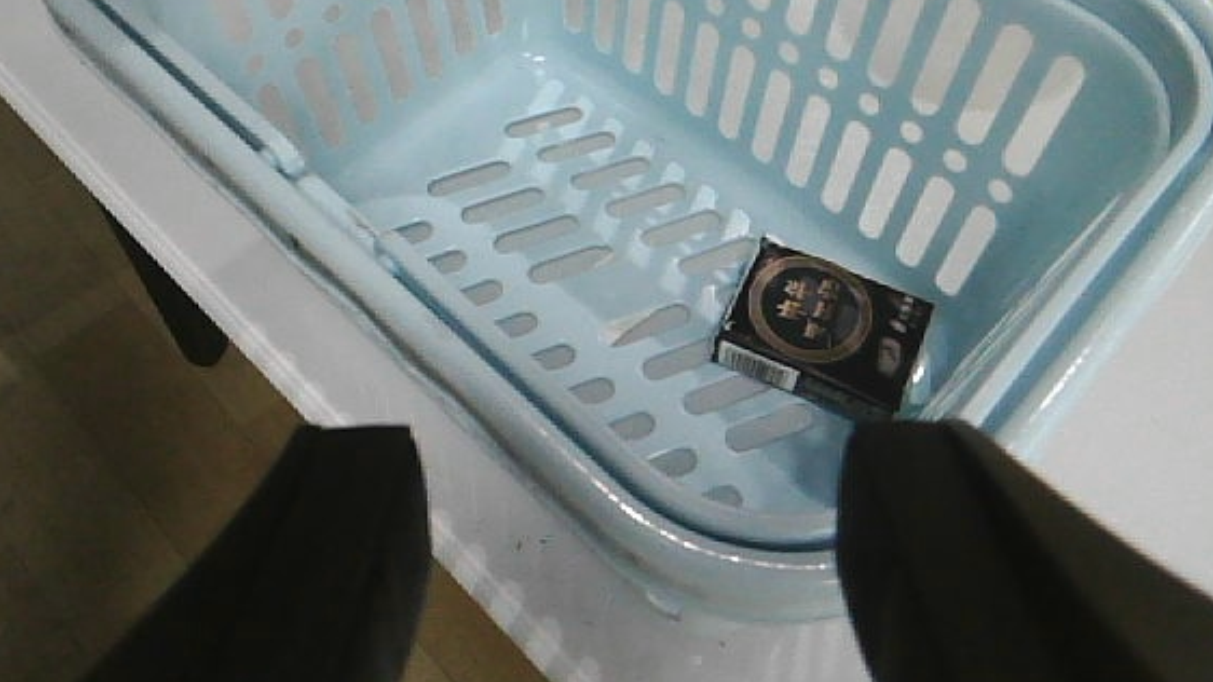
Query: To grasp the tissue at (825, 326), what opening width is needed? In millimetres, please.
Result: Just about 73 mm.
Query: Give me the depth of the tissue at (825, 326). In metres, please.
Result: 0.409 m.
